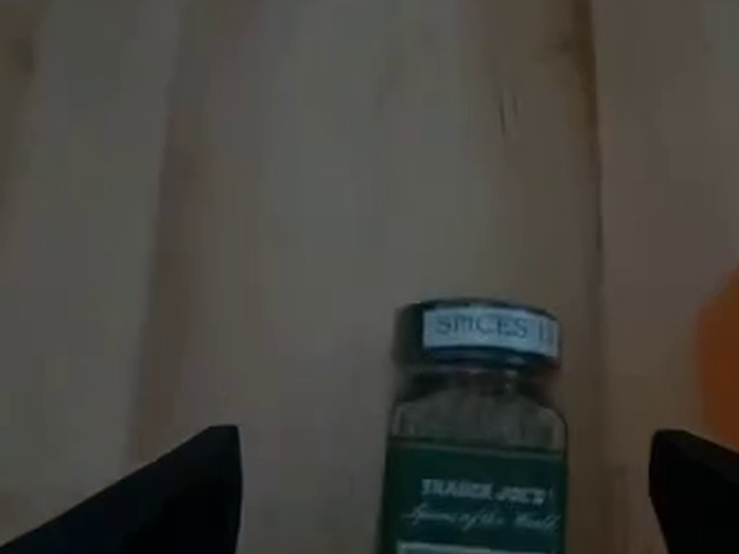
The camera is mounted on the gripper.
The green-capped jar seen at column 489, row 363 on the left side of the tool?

no

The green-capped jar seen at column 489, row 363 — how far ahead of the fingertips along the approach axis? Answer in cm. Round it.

Still 6 centimetres.

